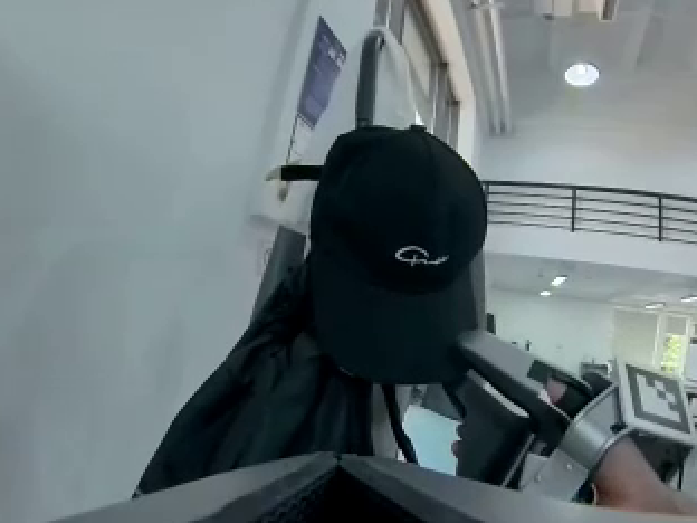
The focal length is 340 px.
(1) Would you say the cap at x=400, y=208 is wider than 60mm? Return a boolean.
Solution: true
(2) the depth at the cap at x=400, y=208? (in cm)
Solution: 28.0cm
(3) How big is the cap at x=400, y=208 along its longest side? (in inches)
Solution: 9.0in
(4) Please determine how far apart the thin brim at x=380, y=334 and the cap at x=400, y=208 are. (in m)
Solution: 0.110m
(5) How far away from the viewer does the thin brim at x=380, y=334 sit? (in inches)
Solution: 11.5in
